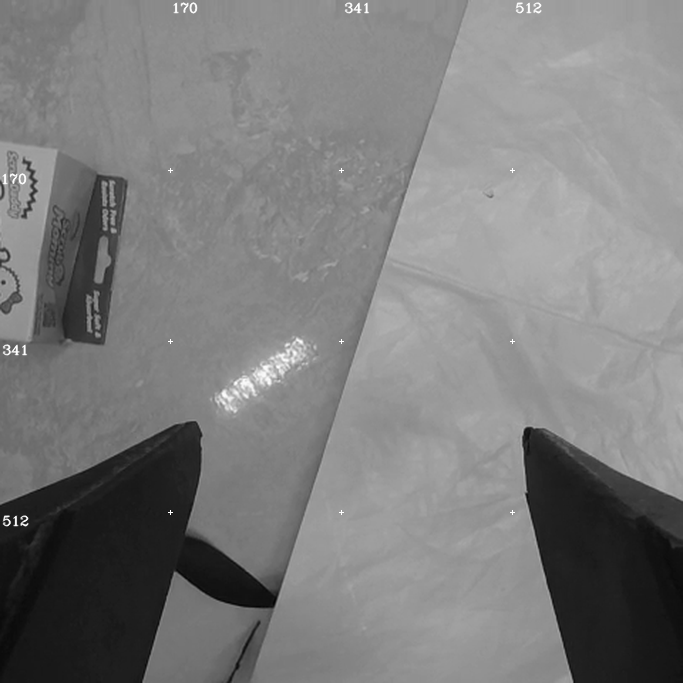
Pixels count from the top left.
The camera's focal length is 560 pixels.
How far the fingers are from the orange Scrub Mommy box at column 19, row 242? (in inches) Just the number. 9.6
